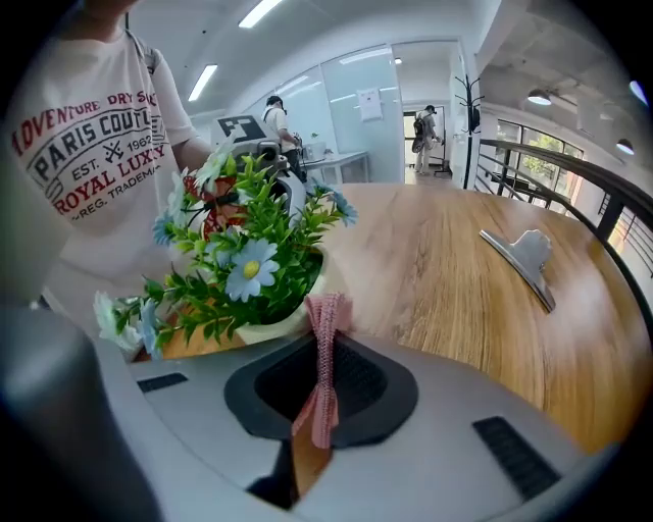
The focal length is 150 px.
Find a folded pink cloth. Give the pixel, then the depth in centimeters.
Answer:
(323, 346), 9.7 centimeters

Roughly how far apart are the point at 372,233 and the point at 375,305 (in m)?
0.156

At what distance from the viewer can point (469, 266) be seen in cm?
17.6

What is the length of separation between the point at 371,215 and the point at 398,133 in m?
2.366

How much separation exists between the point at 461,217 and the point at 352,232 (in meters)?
0.244

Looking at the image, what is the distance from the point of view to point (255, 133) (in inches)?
6.23

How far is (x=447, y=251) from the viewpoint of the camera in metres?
0.210

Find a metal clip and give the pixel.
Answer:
[524,260]

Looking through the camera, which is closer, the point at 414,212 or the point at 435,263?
the point at 435,263

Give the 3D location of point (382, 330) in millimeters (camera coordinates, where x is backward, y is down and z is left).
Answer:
(-150, 78, -58)

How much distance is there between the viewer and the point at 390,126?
1.739 metres

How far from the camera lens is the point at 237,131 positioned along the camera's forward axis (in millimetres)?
145

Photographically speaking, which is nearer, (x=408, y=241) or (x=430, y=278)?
(x=430, y=278)

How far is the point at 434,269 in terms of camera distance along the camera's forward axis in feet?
0.628

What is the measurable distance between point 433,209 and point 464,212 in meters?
0.076

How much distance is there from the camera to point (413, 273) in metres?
0.196

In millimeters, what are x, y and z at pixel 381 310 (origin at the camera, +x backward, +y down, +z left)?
(-168, 62, -62)

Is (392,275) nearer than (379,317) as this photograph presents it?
No

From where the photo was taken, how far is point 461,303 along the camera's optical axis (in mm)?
144
